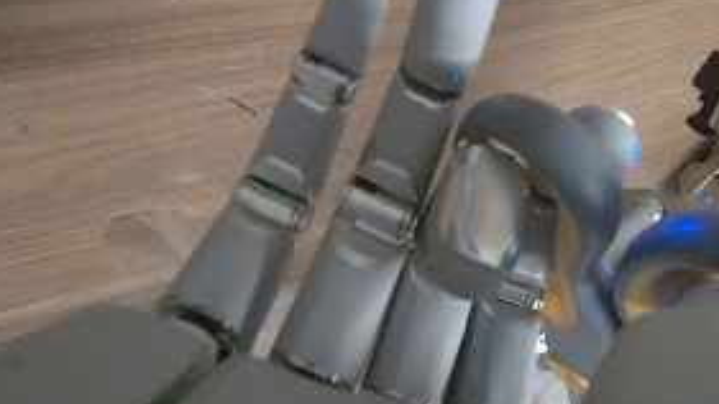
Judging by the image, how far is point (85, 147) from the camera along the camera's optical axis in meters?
0.335

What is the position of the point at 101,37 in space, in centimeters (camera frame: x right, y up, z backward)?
(-11.9, 7.1, -30.3)

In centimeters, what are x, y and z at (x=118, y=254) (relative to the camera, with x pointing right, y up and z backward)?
(-14.9, -3.3, -39.0)

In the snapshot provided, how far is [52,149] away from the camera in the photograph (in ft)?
1.080

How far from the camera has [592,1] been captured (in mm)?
409

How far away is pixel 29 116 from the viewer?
1.031 ft

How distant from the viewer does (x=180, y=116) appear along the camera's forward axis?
344 millimetres

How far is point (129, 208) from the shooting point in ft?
1.214

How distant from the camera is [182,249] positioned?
16.05 inches

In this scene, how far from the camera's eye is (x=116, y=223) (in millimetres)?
373

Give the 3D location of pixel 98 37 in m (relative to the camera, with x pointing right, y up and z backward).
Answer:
(-0.120, 0.070, -0.303)

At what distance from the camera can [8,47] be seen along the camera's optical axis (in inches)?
11.45
